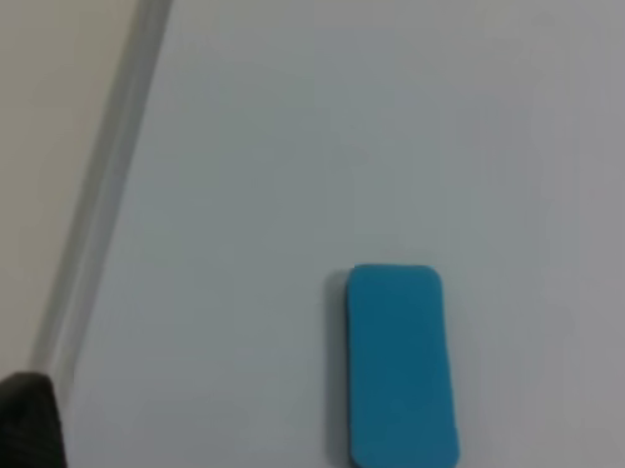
Range to the point at (117, 163)? (in cm)
roughly 43.3 cm
am i right that the eraser at pixel (401, 374) is further from camera than the point at (287, 214)
(yes/no)
no
Give me the range from the camera to the point at (40, 55). (in cm)
roughly 47.6 cm
Who's farther from the camera here, the point at (367, 441) or the point at (293, 275)?
the point at (293, 275)
The point at (573, 275) is how far from the camera? (in cm)
roughly 41.0 cm
